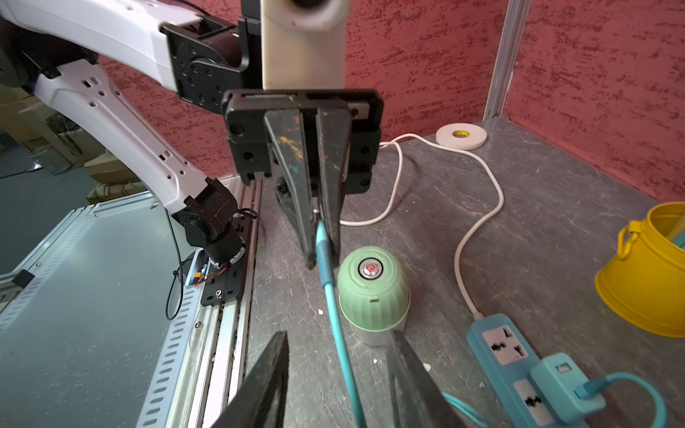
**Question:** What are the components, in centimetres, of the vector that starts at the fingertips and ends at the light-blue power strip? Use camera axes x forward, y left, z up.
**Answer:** (17.5, -18.5, -9.9)

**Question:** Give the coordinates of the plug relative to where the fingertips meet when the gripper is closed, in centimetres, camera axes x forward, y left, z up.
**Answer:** (11.7, -19.4, -8.7)

